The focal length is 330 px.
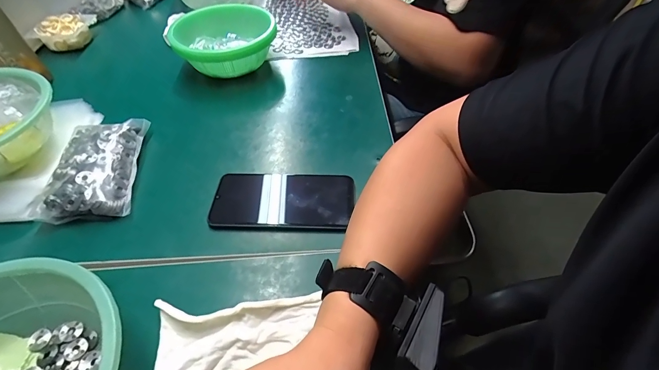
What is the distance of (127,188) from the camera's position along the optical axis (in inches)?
14.52

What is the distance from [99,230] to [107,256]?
3.6cm

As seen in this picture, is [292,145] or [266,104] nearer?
[292,145]

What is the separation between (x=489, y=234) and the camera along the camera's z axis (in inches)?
45.09

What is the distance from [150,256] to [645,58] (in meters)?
0.42

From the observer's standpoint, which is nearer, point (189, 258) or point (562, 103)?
point (562, 103)

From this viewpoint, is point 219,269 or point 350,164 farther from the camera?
point 350,164

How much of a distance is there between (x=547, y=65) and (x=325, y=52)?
0.39m

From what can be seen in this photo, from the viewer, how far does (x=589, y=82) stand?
0.22 meters

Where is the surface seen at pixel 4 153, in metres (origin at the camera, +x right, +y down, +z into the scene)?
(-0.362, -0.035, 0.363)

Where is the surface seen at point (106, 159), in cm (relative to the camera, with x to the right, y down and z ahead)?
(-25.6, -2.9, 37.5)

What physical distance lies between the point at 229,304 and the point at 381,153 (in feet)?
0.79

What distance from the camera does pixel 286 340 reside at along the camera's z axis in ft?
0.89

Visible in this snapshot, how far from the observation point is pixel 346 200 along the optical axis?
35.7 cm

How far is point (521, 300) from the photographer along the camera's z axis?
414 mm

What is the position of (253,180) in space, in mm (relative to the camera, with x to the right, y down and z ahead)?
(-89, -6, 382)

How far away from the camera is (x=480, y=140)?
28.1 centimetres

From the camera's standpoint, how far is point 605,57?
21.4 cm

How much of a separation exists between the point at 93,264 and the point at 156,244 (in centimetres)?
5.7

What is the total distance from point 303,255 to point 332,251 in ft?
0.09

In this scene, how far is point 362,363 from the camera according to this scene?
206 mm

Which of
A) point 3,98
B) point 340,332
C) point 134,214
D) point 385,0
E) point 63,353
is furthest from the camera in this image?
point 385,0

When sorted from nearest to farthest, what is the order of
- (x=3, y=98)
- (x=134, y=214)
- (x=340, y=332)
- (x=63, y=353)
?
1. (x=340, y=332)
2. (x=63, y=353)
3. (x=134, y=214)
4. (x=3, y=98)
